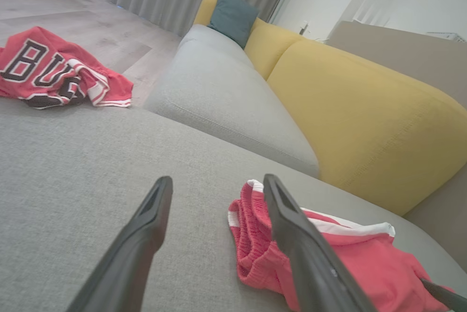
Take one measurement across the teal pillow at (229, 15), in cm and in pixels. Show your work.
Physical size ~ 43.1 cm
Edge pixels: (215, 6), (250, 28)
Size in the image = sqrt((250 - 215)**2 + (28 - 6)**2) = 41 px
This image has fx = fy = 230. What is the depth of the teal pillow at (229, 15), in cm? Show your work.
Depth = focal length * physical size / size in the image = 230 * 43.1 / 41 = 241.8 cm
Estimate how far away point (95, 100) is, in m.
0.336
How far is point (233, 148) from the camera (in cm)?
44.4
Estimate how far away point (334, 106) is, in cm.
83.6
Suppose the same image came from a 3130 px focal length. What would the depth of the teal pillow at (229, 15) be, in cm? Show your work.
Depth = focal length * physical size / size in the image = 3130 * 43.1 / 41 = 3290.3 cm
